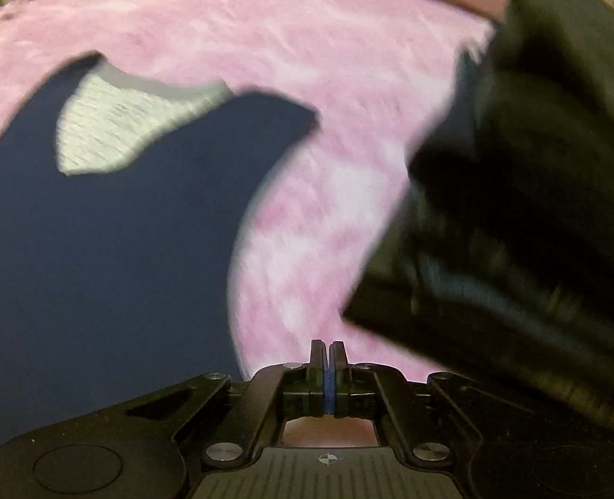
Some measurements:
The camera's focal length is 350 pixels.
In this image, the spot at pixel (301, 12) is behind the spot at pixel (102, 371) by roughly 19 cm.
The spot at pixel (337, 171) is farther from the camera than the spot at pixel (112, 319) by 6 cm.
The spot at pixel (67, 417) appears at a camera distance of 16 cm.
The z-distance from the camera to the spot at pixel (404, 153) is 27 cm.
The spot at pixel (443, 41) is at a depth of 37 cm.
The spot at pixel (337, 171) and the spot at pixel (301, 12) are 27 cm apart.
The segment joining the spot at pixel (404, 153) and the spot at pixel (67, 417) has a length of 31 cm.
